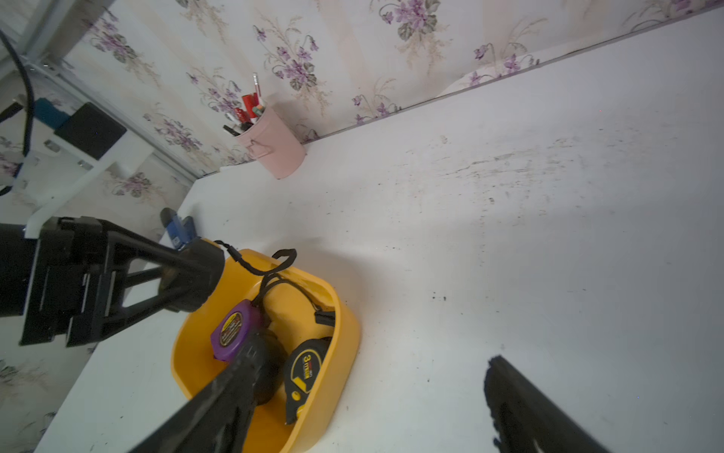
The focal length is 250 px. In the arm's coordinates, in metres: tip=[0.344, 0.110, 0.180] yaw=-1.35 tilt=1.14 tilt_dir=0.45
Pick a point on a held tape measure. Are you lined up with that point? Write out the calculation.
Held tape measure: at (196, 274)
Going straight down, the gripper lands at: (454, 400)
Gap right in the picture ≈ -0.183 m
Gap up in the picture ≈ 0.083 m
Picture right, in the arm's axes = (cos(yaw), sin(yaw)) = (cos(-1.35), sin(-1.35)) = (0.219, -0.976)
Picture up, in the arm's axes = (-sin(yaw), cos(yaw)) = (0.976, 0.219)
Move = gap right × picture right + gap up × picture up = -0.183 × (0.219, -0.976) + 0.083 × (0.976, 0.219) = (0.041, 0.197) m
Target = tip + move = (0.344, 0.110) + (0.041, 0.197) = (0.385, 0.307) m
Distance to move = √(0.041² + 0.197²) = 0.201 m
Lined up (within 0.02 m)? 0.201 ≥ 0.02, so no
